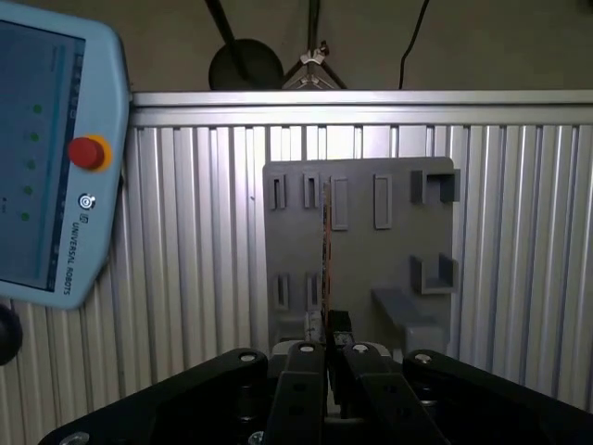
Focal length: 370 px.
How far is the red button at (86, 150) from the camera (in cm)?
33.5
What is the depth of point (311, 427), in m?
0.075
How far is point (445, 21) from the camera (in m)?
1.188
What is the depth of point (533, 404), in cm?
8.7
